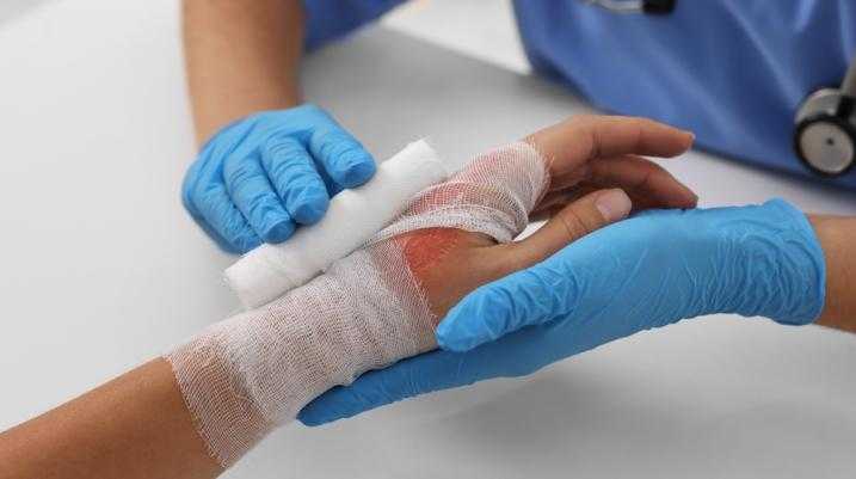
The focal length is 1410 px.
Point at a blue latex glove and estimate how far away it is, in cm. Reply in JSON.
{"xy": [611, 296], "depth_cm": 57.6}
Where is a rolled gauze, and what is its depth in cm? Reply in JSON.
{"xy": [336, 228], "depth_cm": 58.5}
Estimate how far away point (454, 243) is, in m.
0.59
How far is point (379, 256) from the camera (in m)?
0.58
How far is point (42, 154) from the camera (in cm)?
77.6
